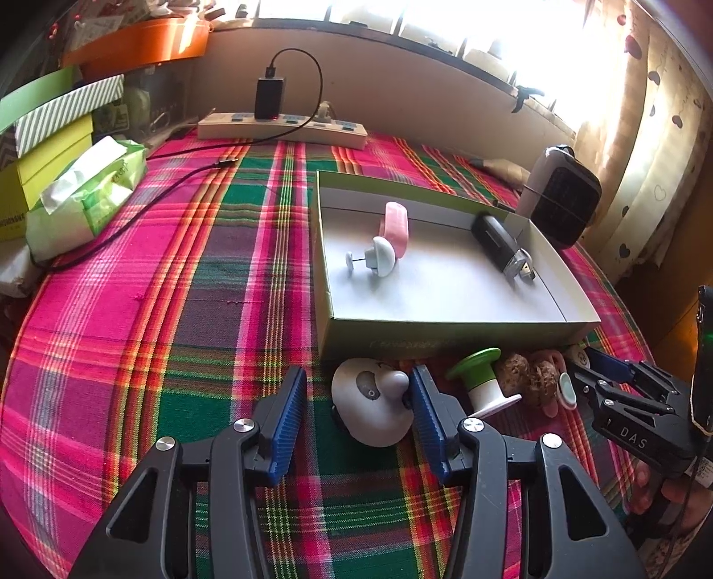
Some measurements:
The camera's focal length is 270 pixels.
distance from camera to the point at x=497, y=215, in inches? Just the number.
9.9
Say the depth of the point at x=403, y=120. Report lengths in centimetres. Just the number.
46.9
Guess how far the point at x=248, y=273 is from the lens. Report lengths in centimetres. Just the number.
16.3
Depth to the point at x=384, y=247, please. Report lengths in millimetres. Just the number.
168
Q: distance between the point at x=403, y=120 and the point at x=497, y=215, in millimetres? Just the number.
362
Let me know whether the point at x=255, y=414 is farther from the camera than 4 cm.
yes
